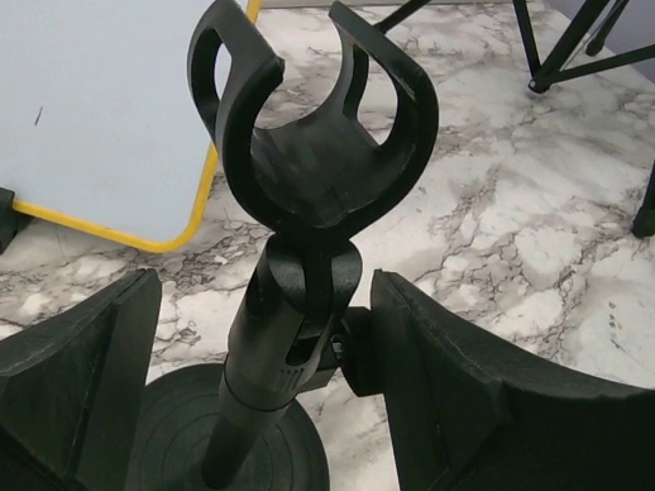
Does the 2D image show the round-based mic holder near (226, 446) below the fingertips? yes
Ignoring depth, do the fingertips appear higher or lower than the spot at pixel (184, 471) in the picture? higher
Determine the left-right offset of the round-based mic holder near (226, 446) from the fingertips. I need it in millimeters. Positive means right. -14
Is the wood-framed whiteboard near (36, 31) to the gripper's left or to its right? left
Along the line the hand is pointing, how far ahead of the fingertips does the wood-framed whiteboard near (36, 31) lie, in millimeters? 171
